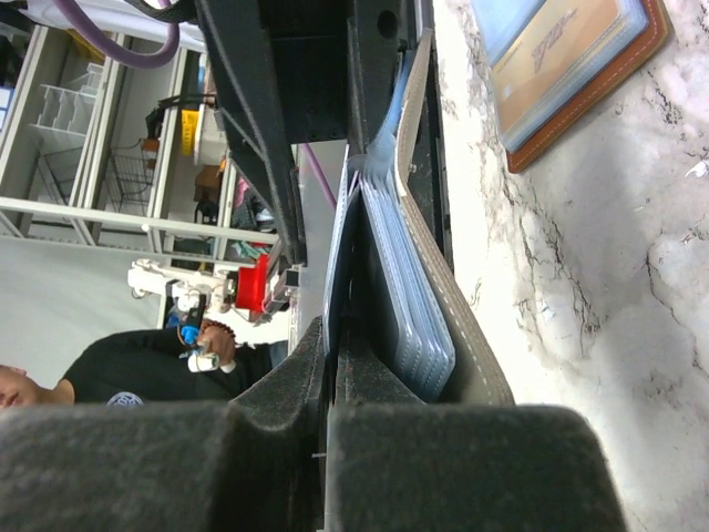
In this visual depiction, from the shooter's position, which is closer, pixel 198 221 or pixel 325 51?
pixel 325 51

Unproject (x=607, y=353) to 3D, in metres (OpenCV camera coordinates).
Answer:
(0.112, 0.038, 0.194)

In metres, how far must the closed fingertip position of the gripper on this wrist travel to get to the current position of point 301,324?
0.65

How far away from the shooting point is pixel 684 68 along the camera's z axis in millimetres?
174

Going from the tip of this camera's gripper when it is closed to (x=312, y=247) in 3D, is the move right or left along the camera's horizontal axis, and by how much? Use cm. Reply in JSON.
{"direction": "left", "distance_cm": 7.4}

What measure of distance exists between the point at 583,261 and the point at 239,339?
3.704 ft

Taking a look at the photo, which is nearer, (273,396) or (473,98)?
(273,396)

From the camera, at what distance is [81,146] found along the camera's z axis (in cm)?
219.4

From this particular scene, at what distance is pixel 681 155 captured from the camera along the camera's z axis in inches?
6.74

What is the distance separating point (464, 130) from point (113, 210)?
2367mm

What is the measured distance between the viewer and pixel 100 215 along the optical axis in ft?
6.48

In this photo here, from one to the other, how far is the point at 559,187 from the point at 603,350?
89 millimetres

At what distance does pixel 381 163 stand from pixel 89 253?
2.75 meters

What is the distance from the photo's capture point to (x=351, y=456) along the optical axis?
0.03 m

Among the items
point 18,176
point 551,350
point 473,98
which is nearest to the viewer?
point 551,350

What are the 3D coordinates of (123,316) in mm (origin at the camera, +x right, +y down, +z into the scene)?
(-1319, 265, 2424)

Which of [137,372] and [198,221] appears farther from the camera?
[198,221]

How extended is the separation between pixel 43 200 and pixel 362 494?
2.75 metres

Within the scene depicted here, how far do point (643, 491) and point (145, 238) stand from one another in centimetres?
256.2

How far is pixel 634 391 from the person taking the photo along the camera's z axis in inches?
7.09

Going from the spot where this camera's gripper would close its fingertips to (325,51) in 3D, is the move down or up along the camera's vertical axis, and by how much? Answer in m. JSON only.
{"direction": "up", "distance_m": 0.110}

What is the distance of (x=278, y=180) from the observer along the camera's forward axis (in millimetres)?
150

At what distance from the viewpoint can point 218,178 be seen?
7.787 feet

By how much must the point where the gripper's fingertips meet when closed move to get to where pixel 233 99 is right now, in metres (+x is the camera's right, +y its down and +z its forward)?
(-0.046, -0.090, 0.031)

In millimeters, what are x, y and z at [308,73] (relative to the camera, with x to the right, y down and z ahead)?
(-21, -84, 186)

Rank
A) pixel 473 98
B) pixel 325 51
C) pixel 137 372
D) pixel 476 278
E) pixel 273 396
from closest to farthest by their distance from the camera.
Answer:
pixel 273 396, pixel 325 51, pixel 476 278, pixel 473 98, pixel 137 372

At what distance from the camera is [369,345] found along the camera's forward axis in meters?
0.12
